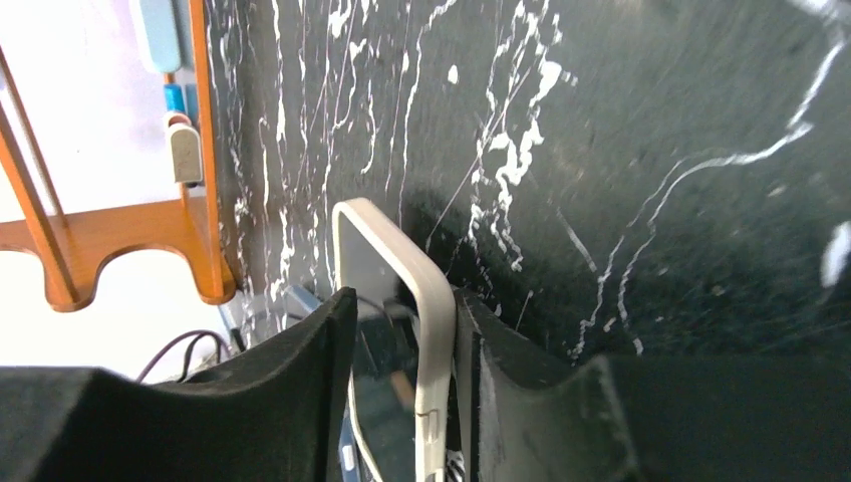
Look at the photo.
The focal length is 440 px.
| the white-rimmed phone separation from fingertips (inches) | 0.6 |
